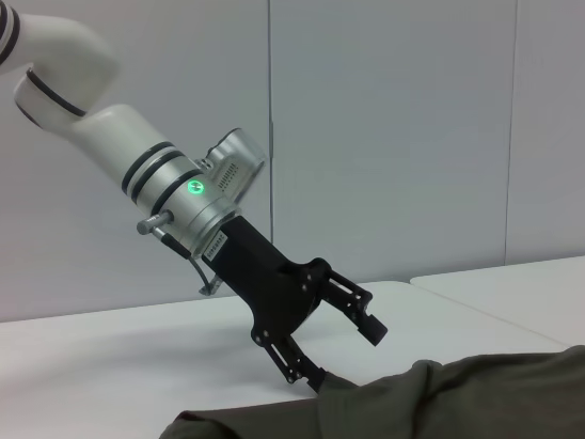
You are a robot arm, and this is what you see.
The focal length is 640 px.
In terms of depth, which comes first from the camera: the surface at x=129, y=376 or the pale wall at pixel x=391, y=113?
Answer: The surface at x=129, y=376
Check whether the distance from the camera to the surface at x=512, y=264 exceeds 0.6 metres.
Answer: Yes
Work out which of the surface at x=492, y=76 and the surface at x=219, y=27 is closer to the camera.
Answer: The surface at x=219, y=27
